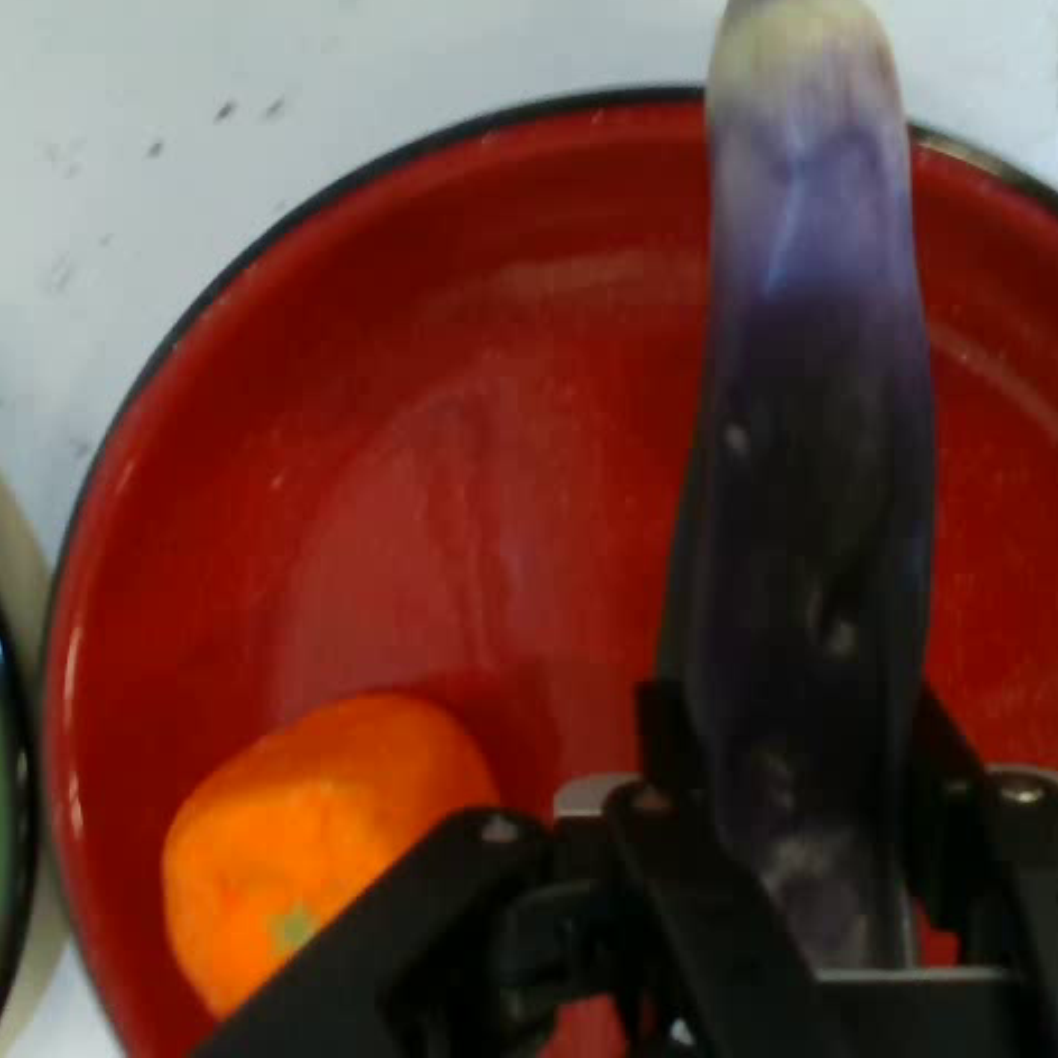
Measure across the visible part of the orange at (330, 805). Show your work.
Physical size ≈ 6.8 cm
Opposite edges: (166, 936), (449, 712)
Size in the image = √((449 − 166)² + (936 − 712)²) = 361 px
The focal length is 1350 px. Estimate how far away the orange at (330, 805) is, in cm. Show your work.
Depth = focal length × physical size / size in the image = 1350 × 6.8 / 361 = 25.4 cm
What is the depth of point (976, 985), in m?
0.109
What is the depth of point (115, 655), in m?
0.279
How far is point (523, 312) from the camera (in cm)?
27.0
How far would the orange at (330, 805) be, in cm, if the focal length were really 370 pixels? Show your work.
Depth = focal length × physical size / size in the image = 370 × 6.8 / 361 = 7.0 cm
